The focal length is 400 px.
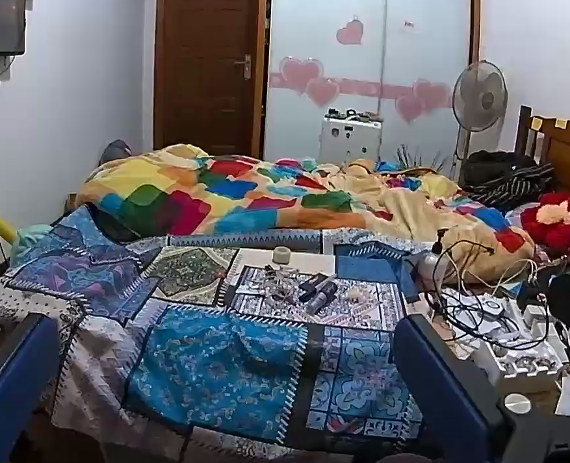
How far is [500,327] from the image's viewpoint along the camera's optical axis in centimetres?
79.7

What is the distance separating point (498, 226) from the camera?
3.702 feet

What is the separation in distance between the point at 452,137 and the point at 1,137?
2.667 metres

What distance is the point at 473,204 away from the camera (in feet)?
4.270

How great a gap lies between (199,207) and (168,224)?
0.106 metres

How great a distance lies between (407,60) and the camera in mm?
2380

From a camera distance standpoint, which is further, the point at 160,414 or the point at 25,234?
the point at 25,234

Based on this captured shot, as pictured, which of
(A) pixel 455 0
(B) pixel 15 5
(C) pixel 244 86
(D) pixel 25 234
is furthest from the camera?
(C) pixel 244 86

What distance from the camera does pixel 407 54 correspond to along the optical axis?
236.7 cm

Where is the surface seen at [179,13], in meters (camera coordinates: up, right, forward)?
(1.721, -0.794, 2.736)

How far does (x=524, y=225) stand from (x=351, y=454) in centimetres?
113.5

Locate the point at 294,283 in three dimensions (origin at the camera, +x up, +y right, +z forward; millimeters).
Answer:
(-101, 19, 772)

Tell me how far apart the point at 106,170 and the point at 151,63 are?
2162mm

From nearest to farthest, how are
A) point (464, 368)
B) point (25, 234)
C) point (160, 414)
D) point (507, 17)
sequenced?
point (464, 368) < point (160, 414) < point (25, 234) < point (507, 17)

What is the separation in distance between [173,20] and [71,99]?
1.381 m

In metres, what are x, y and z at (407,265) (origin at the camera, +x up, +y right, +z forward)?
(-0.079, 0.285, 0.891)

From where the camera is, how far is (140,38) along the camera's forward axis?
273.1cm

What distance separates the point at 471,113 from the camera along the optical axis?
201.2cm

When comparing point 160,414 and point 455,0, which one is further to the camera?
point 455,0

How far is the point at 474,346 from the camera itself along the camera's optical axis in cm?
74.0

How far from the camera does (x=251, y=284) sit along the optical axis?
749 millimetres

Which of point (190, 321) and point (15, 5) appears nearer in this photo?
point (190, 321)

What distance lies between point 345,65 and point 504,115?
3.457ft
